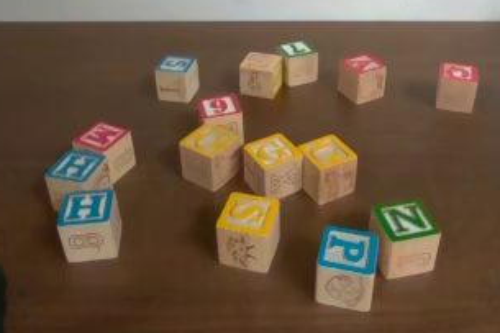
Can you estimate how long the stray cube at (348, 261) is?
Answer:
1.6in
